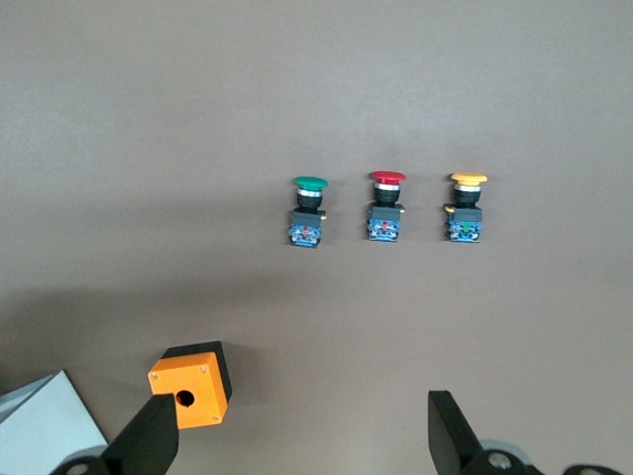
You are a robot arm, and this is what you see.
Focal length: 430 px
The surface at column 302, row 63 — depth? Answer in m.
0.474 m
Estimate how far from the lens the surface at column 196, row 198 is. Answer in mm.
510 mm
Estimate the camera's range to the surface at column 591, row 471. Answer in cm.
9.4 cm
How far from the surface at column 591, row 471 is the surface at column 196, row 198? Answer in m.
0.474 m
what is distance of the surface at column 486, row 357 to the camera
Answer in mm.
542 mm
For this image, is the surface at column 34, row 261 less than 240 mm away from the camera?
nope
